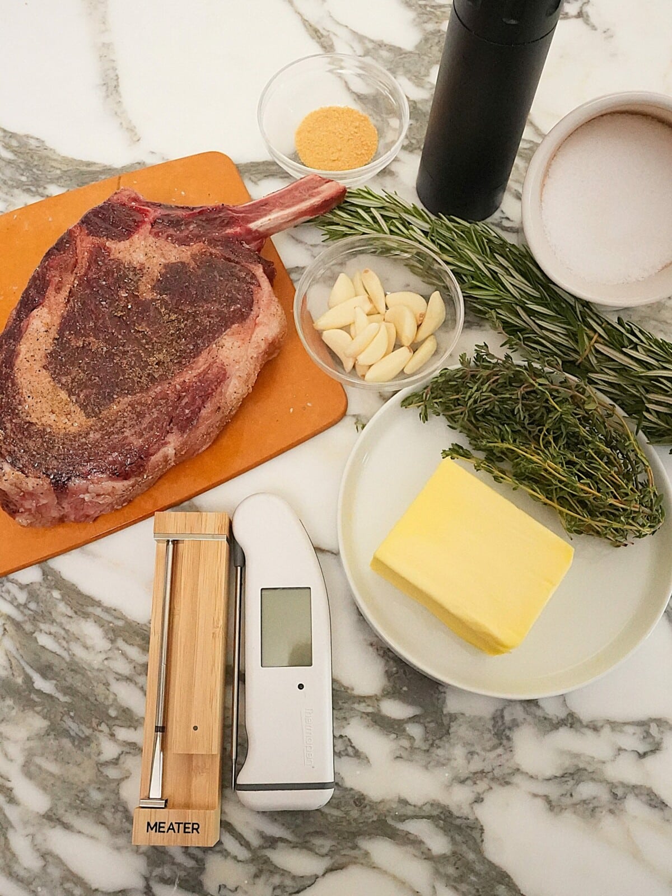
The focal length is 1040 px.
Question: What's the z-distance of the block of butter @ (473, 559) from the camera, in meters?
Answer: 0.477 m

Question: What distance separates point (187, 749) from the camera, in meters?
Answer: 0.469 m

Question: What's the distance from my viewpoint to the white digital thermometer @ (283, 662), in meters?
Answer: 0.485 m

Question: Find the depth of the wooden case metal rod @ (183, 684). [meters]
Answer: 0.481 m

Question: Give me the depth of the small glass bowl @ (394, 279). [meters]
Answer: 0.548 m

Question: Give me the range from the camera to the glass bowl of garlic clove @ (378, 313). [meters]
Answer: 0.528 m

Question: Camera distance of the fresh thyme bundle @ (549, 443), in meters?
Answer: 0.484 m

